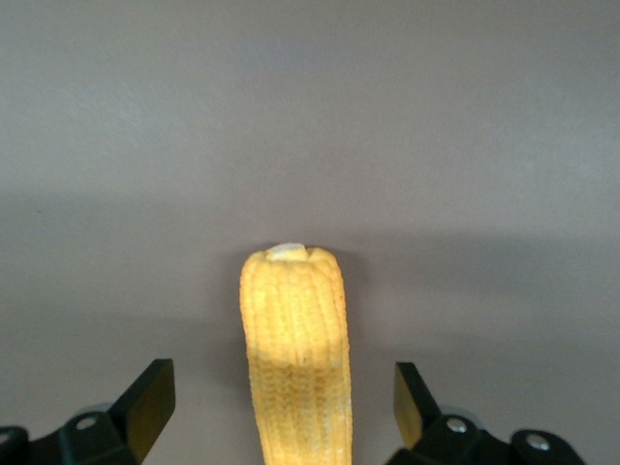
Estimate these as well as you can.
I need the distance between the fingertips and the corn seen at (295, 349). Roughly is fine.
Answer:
approx. 0.01 meters
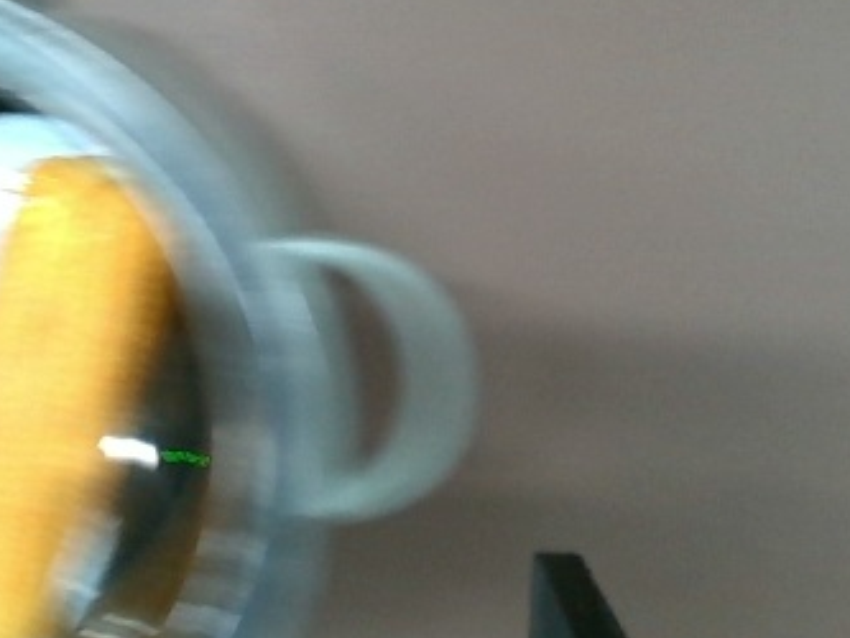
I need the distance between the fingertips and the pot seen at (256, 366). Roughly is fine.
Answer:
approx. 0.07 meters
